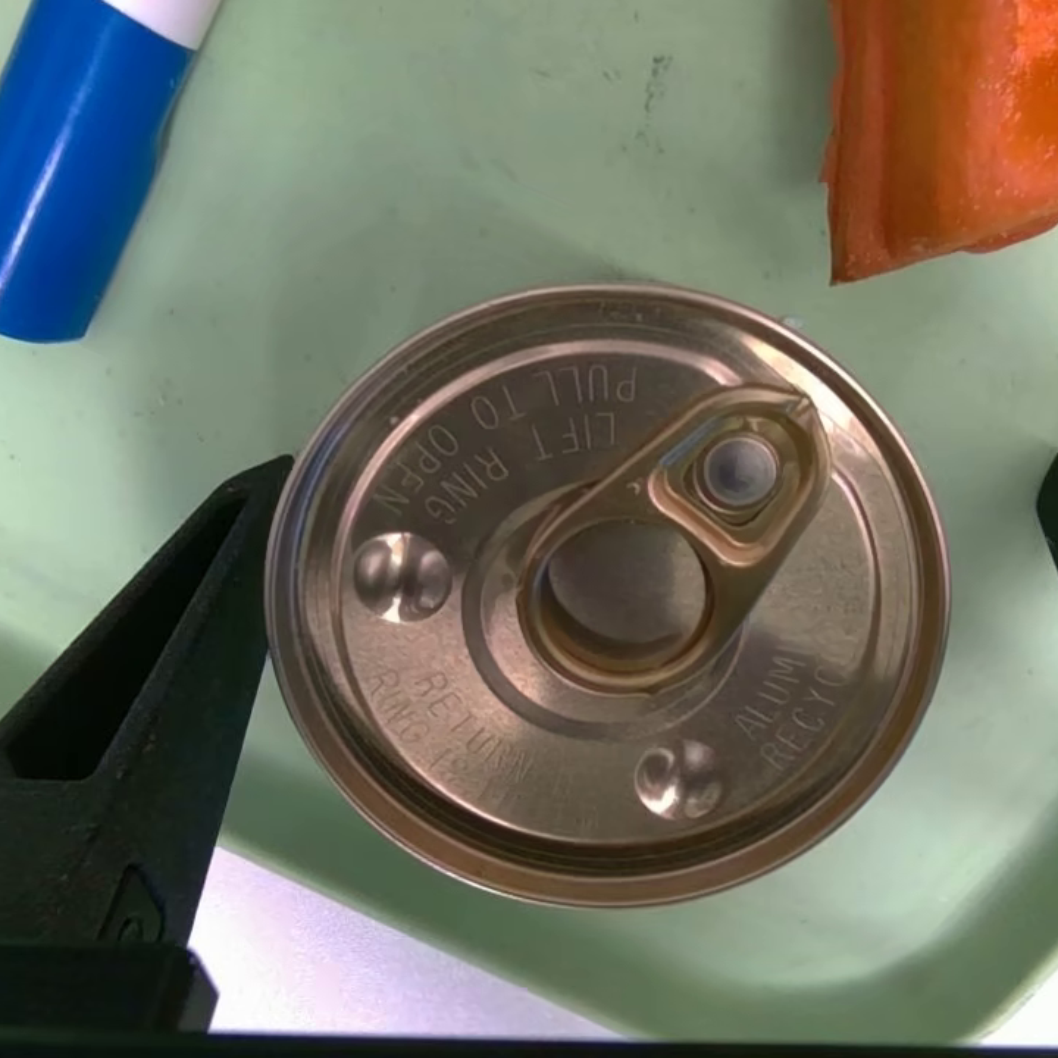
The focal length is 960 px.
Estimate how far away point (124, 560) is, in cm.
13.2
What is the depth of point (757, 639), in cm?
9.2
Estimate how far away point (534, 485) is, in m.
0.089
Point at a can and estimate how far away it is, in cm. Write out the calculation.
Location: (610, 594)
Opposite edges: (268, 595), (948, 595)
Size in the image = 948 - 268 = 680 px
Real size ≈ 6.6 cm
Depth = focal length * real size / size in the image = 960 * 6.6 / 680 = 9.3 cm
